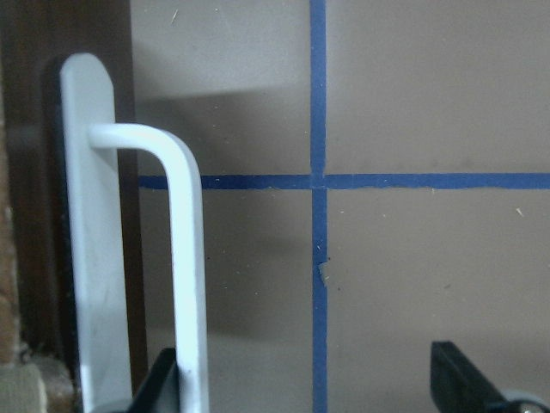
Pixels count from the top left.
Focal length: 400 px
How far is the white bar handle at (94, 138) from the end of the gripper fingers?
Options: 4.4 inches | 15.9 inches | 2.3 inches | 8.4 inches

4.4 inches

